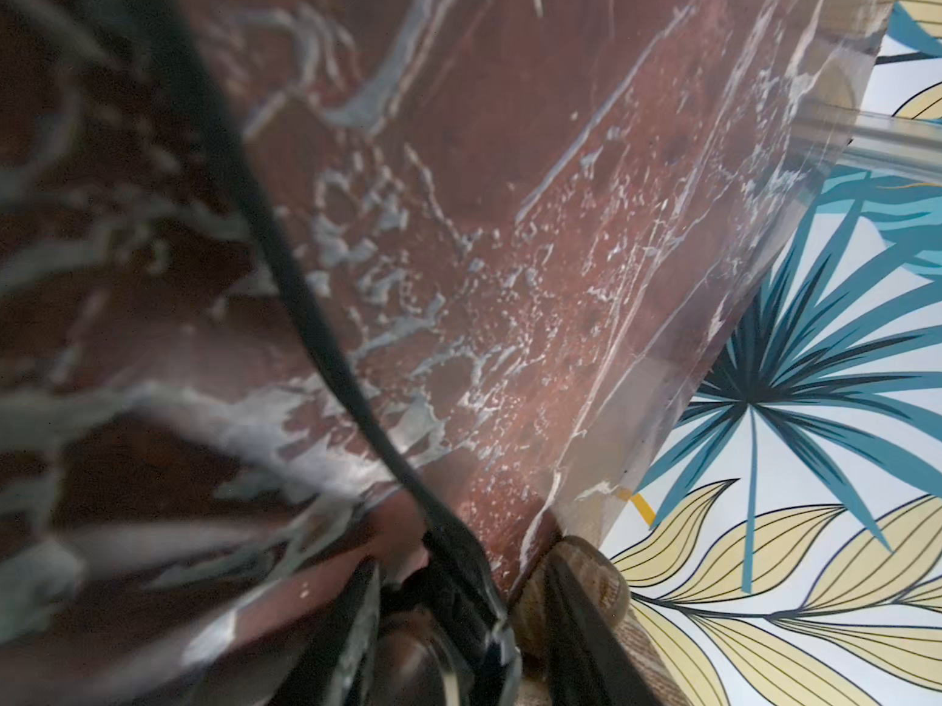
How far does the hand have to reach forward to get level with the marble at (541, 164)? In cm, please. 2.7 cm
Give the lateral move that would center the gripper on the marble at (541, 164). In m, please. right 0.016 m
